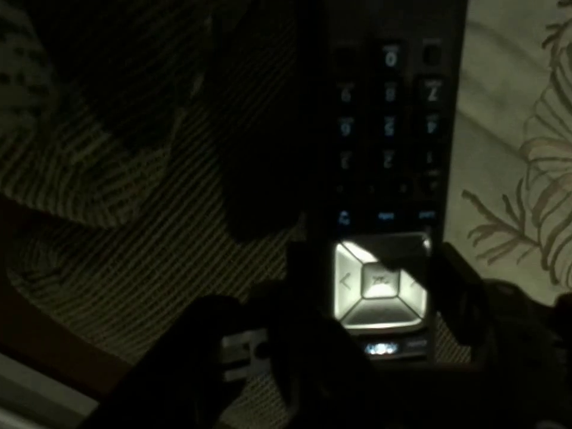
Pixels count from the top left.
**how much further is point (71, 385) than point (529, 54) from the cam
Use cm. Reply in plain English.**
Point (71, 385) is farther from the camera than point (529, 54) by 23.7cm.

**I need the actual distance from point (71, 385) to the remote at (388, 173), not the on-screen one. Use cm. Reply in plain English.**
The straight-line distance between point (71, 385) and the remote at (388, 173) is 48.6cm.

**Estimate the distance from the camera to the remote at (388, 173). Use cm. Reply in plain English.**
Relative to the camera, the remote at (388, 173) sits at a depth of 14.8cm.

**whether point (153, 276) is farther from the viewer than point (89, 385)**
No.

